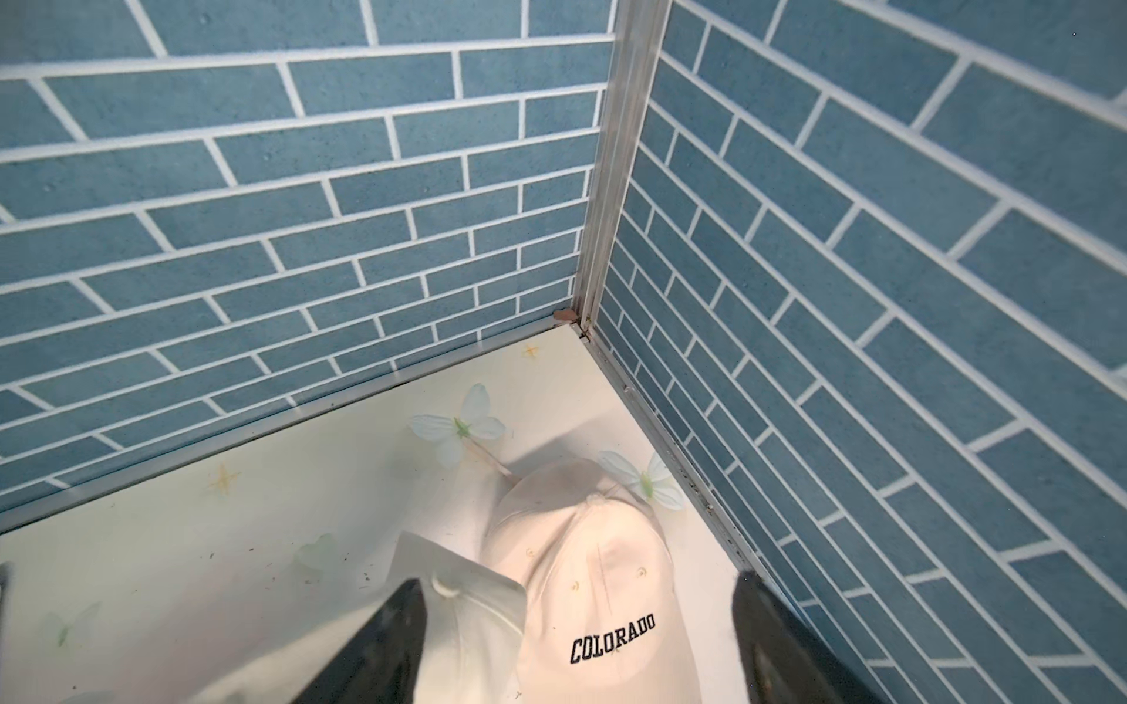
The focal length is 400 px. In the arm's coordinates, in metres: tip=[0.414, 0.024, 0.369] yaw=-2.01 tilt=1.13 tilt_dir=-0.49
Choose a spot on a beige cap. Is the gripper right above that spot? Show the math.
Beige cap: pixel (573, 538)
Where the gripper would land: (530, 668)
Gap right in the picture ≈ 0.031 m
Gap up in the picture ≈ 0.089 m
Picture right, in the arm's axes = (cos(yaw), sin(yaw)) = (cos(-2.01), sin(-2.01)) = (-0.425, -0.905)
Picture up, in the arm's axes = (-sin(yaw), cos(yaw)) = (0.905, -0.425)
Move = gap right × picture right + gap up × picture up = 0.031 × (-0.425, -0.905) + 0.089 × (0.905, -0.425) = (0.067, -0.066) m
Target = tip + move = (0.414, 0.024) + (0.067, -0.066) = (0.481, -0.042) m
Length of the move = √(0.067² + (-0.066)²) = 0.094 m
Lined up (within 0.02 m)? 0.094 ≥ 0.02, so no
